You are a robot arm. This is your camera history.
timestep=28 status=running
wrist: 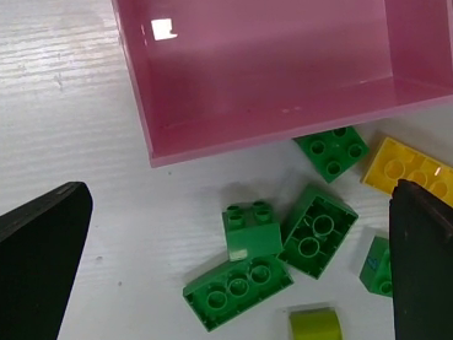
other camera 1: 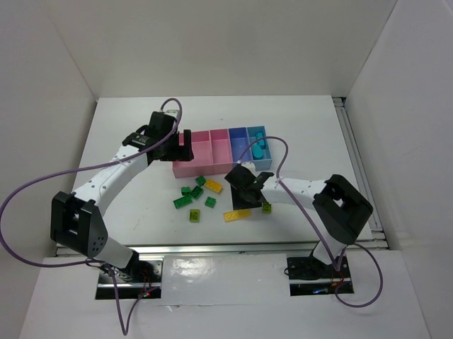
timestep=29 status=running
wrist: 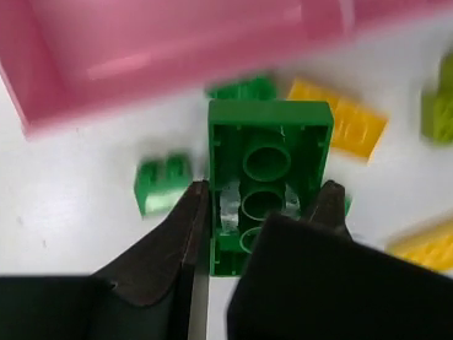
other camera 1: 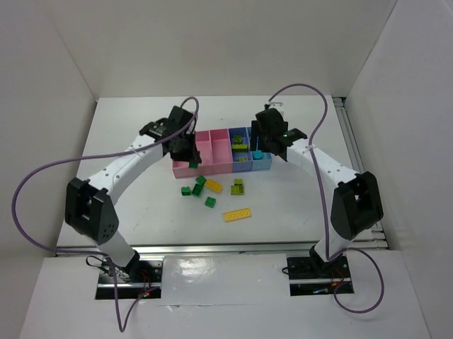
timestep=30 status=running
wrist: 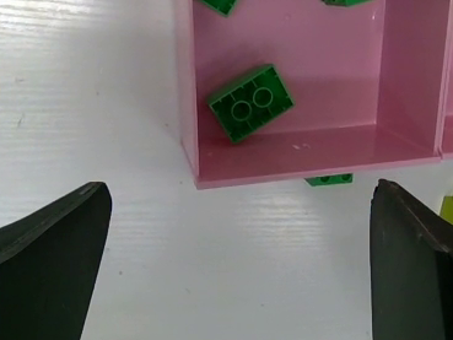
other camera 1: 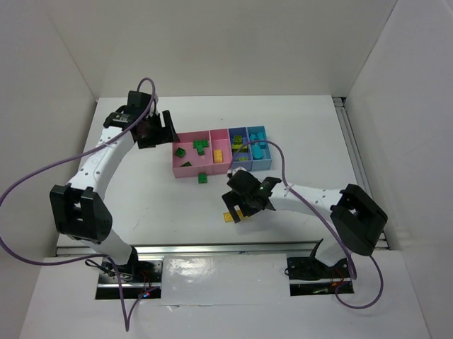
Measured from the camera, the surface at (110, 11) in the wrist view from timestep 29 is 25.7 centimetres away.
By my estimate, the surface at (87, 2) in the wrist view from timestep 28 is 26.5 centimetres from the camera.
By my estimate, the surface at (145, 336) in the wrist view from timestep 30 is 37.1 centimetres from the camera.
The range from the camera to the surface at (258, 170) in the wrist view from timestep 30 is 27.2 centimetres.
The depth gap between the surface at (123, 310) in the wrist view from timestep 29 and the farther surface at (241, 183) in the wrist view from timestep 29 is 7.1 centimetres.
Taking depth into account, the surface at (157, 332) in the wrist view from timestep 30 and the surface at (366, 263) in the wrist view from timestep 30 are 17.3 centimetres apart.
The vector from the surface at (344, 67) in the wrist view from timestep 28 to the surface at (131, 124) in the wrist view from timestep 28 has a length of 13.0 centimetres.
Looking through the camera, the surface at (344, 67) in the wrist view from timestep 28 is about 28.3 centimetres away.
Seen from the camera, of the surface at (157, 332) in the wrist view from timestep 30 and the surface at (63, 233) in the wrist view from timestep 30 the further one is the surface at (157, 332) in the wrist view from timestep 30.
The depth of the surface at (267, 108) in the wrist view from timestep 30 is 30.7 centimetres.
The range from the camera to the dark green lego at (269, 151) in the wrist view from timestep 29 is 12.9 centimetres.
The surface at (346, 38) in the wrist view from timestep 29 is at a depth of 20.4 centimetres.
